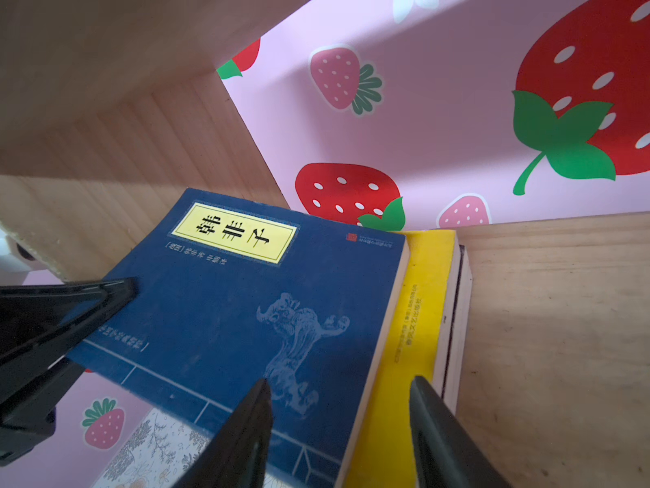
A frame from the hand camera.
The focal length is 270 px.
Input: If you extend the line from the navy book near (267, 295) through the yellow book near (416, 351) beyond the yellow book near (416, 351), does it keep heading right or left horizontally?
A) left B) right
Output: B
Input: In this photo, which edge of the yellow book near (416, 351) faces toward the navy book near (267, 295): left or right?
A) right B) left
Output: B
